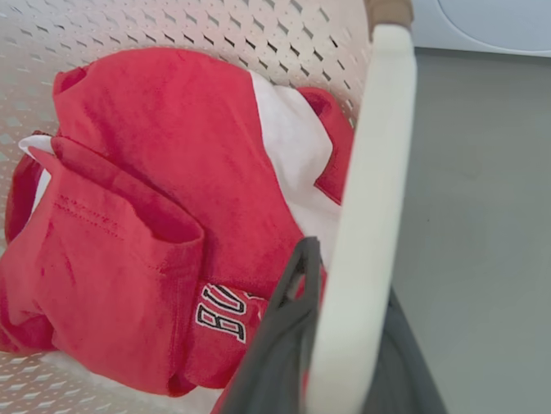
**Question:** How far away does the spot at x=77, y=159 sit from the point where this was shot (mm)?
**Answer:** 210mm.

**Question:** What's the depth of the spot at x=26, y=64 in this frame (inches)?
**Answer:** 9.3in.

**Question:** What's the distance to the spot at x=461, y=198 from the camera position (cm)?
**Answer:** 21.5cm.

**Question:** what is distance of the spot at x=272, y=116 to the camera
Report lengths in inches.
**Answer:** 7.0in.

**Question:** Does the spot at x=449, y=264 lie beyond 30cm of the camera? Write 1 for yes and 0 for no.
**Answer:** 0

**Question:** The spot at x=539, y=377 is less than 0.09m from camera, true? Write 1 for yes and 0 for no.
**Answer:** 0

